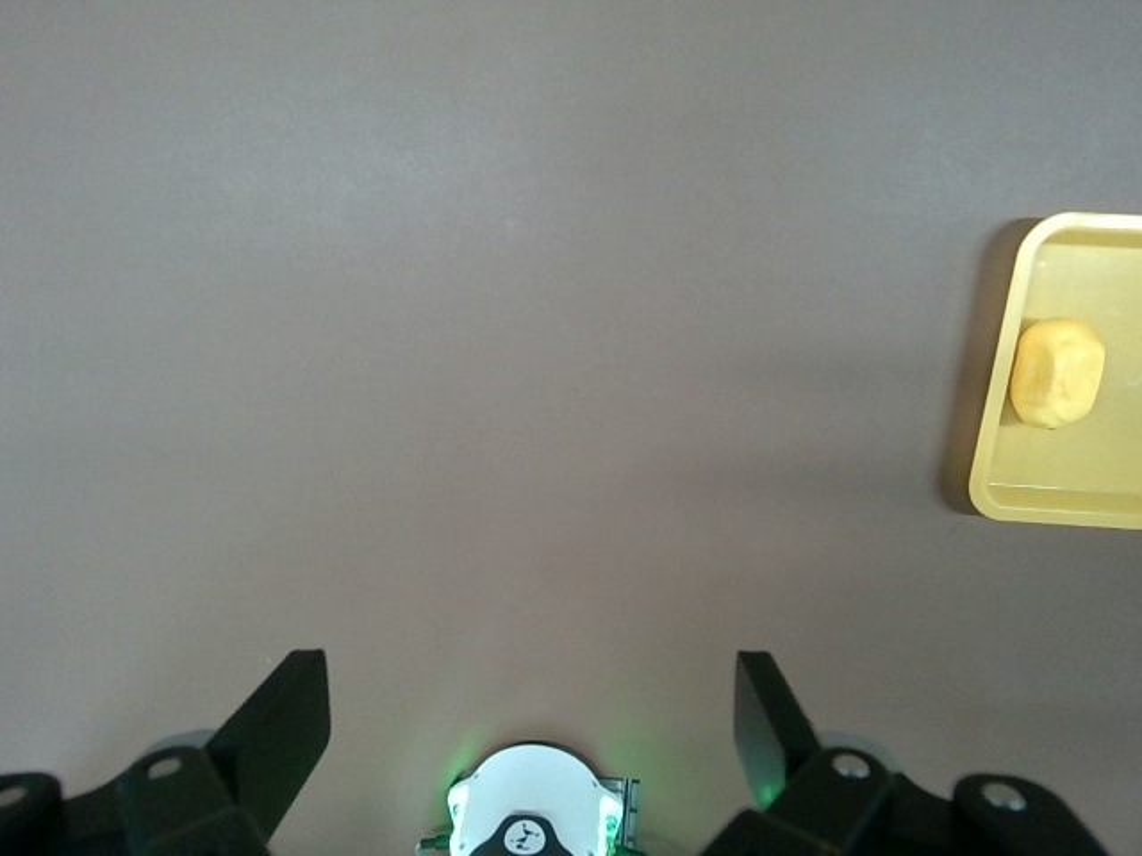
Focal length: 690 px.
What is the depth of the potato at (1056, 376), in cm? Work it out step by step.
Actual size ≈ 9.0 cm
Edge pixels: (1047, 426), (1067, 318)
Apparent size = √((1067 − 1047)² + (426 − 318)²) = 110 px
Depth = focal length × actual size ÷ apparent size = 690 × 9.0 ÷ 110 = 56.5 cm
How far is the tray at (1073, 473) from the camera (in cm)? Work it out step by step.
Actual size ≈ 26.2 cm
Edge pixels: (1055, 216), (1055, 523)
Apparent size = 523 − 216 = 307 px
Depth = focal length × actual size ÷ apparent size = 690 × 26.2 ÷ 307 = 58.9 cm
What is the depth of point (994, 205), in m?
0.56
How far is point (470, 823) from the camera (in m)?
0.69
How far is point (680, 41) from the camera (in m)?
0.55
